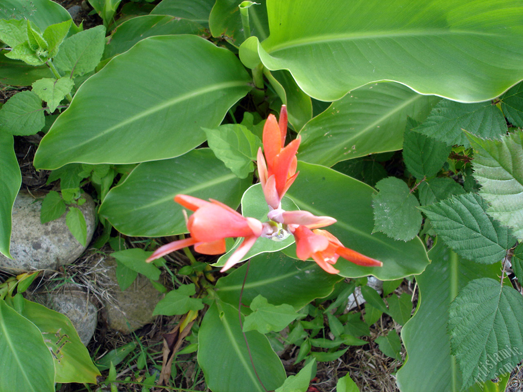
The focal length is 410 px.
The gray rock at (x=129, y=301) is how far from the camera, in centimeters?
Looks like 68.4 cm.

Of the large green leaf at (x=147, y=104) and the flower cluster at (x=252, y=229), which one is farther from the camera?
The large green leaf lies farther out.

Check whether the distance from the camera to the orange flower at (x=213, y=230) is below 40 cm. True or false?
true

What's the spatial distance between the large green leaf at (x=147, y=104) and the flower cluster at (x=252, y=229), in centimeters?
~30.5 cm

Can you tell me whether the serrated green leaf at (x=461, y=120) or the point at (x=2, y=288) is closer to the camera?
The serrated green leaf at (x=461, y=120), it seems.

